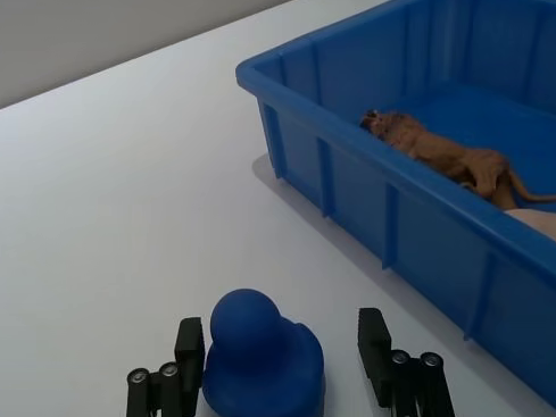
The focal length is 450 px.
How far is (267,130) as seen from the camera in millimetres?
239

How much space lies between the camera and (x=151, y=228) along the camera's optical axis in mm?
248

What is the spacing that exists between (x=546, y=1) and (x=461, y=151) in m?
0.106

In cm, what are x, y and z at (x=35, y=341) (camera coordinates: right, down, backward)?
(-10.9, 6.0, -19.9)

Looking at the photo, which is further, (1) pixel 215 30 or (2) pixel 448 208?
(1) pixel 215 30

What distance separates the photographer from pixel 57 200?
0.911 ft

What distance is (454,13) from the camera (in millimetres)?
292

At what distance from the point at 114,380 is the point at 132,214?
0.105m

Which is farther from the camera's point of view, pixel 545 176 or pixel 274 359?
pixel 545 176

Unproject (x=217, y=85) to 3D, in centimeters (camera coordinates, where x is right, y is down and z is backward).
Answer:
(-5.1, -10.5, -37.5)

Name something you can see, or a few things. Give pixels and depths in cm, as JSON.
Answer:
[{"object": "dark-blue doll", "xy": [260, 360], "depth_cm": 15.4}]

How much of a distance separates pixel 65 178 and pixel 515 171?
0.912 ft

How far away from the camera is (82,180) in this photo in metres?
0.292

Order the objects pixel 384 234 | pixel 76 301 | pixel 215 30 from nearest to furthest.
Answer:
pixel 384 234, pixel 76 301, pixel 215 30

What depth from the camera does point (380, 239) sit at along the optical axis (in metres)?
0.202

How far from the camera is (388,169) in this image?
15.8cm

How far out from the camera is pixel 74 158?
31.3 centimetres

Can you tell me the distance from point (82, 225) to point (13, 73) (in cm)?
23.2
